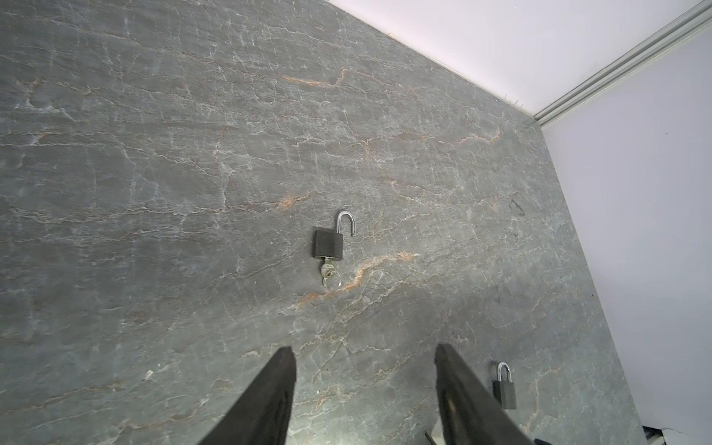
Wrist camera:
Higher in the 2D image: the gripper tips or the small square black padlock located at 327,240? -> In the 2D image, the small square black padlock located at 327,240 appears higher than the gripper tips.
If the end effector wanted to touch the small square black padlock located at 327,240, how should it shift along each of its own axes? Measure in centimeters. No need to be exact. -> It's 3 centimeters to the left, 6 centimeters down and 18 centimeters forward.
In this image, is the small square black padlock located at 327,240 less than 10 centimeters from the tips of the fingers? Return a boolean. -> false
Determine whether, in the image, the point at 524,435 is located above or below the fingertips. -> The point at 524,435 appears below the fingertips in the image.
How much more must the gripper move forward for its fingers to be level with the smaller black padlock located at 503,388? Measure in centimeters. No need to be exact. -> Around 14 centimeters to go.
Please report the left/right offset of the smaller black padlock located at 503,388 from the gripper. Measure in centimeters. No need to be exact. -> Just about 19 centimeters to the right.
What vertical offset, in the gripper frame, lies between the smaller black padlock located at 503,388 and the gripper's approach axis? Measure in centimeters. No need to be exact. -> Just 25 centimeters down.
